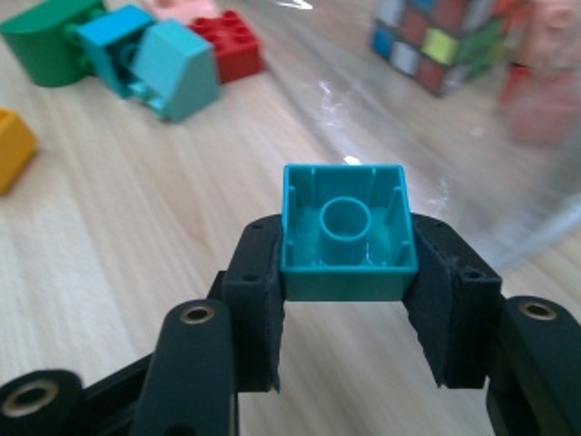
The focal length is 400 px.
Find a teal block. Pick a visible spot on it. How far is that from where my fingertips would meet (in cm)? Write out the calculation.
Where the fingertips would meet: at (343, 241), depth ~ 11.2 cm
Teal block: at (347, 253), depth ~ 9.1 cm
Forward = object depth - fingertip depth = 9.1 - 11.2 = -2.1 cm
Right of the fingertips ~ -0.1 cm
Down from the fingertips ~ 0.2 cm
Straight-line distance = sqrt(forward**2 + right**2 + down**2) = sqrt((-2.1)**2 + (-0.1)**2 + 0.2**2) = 2.1 cm
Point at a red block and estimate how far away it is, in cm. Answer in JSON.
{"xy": [226, 31], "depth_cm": 21.0}
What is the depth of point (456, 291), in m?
0.071
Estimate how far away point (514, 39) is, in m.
0.217
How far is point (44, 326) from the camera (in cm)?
14.2
